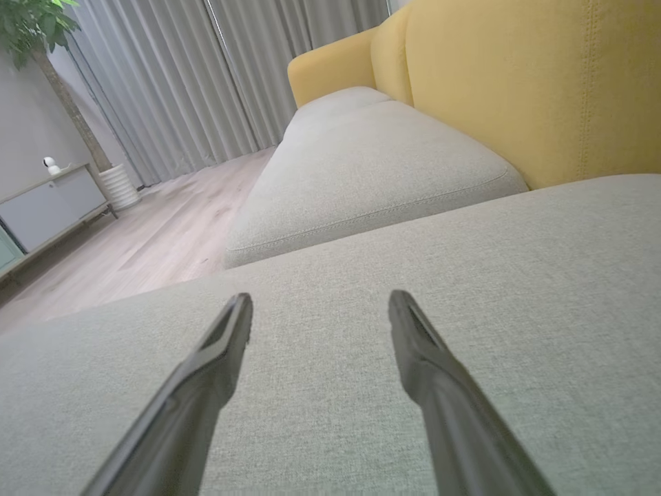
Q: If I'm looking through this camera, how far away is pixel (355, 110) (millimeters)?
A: Approximately 1361 millimeters.
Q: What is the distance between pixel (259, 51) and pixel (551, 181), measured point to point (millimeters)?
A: About 3387 millimeters.
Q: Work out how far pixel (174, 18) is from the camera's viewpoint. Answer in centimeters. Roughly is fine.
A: Around 315 centimeters.
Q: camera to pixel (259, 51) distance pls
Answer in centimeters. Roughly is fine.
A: I'd estimate 327 centimeters.
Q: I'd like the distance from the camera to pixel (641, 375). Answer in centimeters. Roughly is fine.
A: Its depth is about 17 centimeters.
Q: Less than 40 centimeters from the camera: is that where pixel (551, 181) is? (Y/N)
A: N.
